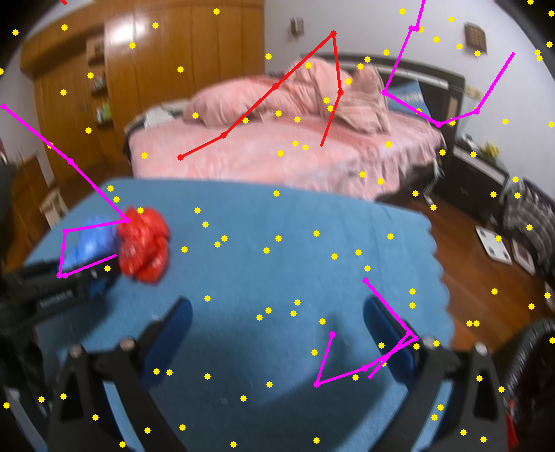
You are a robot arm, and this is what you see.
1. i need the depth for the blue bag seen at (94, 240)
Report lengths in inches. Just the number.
5.5
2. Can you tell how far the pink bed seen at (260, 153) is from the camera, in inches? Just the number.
20.7
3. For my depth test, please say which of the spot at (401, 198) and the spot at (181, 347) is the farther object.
spot at (401, 198)
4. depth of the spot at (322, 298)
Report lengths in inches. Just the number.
6.1
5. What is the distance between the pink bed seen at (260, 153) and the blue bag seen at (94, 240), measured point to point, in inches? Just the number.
18.2
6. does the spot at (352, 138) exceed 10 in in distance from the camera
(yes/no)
Yes
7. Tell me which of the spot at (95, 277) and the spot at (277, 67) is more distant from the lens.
spot at (277, 67)
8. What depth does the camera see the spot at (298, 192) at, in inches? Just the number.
10.4
